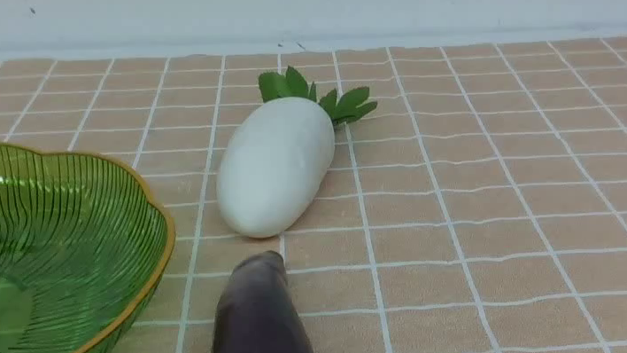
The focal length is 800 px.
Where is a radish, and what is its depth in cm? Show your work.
Pixel: (278, 157)
Opposite edges: (245, 121), (324, 175)
Apparent size = √((324 − 245)² + (175 − 121)²) = 96 px
True size ≈ 5.6 cm
Distance = focal length × true size ÷ apparent size = 800 × 5.6 ÷ 96 = 46.7 cm
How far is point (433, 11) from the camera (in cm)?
71.1
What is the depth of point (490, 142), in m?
0.55
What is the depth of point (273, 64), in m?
0.68
